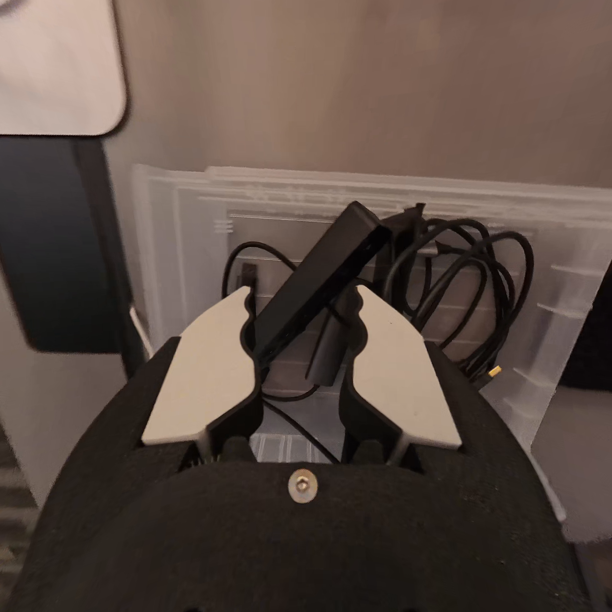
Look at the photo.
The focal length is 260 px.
Distance from the long black hub @ 317,278 to point 204,369?
Options: 9.9 cm | 5.6 cm
9.9 cm
Please tell me whether the long black hub @ 317,278 or point 204,369 is farther from the camera.
Options: the long black hub @ 317,278 | point 204,369
the long black hub @ 317,278
the camera and point 338,222 more than 22 cm apart?
Options: Yes | No
No
Estimate depth: point 143,177.
Options: 64.4 cm | 20.9 cm | 36.7 cm | 11.9 cm
11.9 cm
the camera and point 73,55 less than 10 cm apart?
Options: No | Yes
No
If I'm looking through this camera, how far away is point 65,408?
Options: 69.7 cm | 44.5 cm | 28.4 cm | 18.1 cm
28.4 cm
From where this photo was taken, how far away is point 246,17?
Options: 17.8 cm | 9.5 cm | 5.0 cm
17.8 cm
